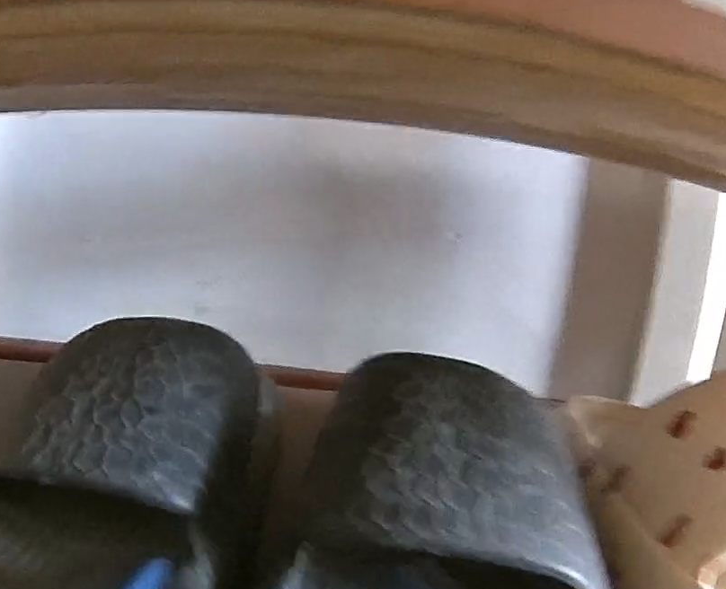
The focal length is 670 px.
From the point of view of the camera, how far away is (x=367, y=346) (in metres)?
0.501

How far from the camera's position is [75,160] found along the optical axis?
47.7cm

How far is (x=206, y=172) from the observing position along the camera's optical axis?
481 millimetres

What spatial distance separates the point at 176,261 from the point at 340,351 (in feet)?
0.461

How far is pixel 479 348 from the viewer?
497 mm

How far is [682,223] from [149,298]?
0.405 meters

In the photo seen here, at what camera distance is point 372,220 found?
0.485m

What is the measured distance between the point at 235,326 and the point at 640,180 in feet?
1.059

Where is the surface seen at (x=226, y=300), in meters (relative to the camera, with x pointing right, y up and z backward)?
(-0.101, -0.003, -0.497)

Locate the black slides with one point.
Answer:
[126,470]

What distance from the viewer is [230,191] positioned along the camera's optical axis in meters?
0.483

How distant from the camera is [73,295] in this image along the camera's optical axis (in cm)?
49.6

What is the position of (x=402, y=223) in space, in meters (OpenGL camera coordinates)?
(0.029, 0.052, -0.484)

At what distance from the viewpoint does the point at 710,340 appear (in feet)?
1.571

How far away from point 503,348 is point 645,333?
4.39 inches
